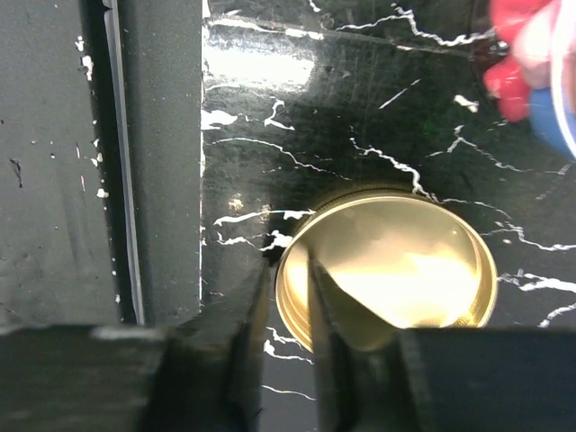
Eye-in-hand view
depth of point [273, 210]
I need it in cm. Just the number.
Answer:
14
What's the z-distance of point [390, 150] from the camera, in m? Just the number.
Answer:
0.13
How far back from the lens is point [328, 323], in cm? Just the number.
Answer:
9
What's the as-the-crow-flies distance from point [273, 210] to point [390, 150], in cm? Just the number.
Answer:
5
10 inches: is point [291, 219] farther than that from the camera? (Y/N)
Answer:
N
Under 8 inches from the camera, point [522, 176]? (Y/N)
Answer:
Y
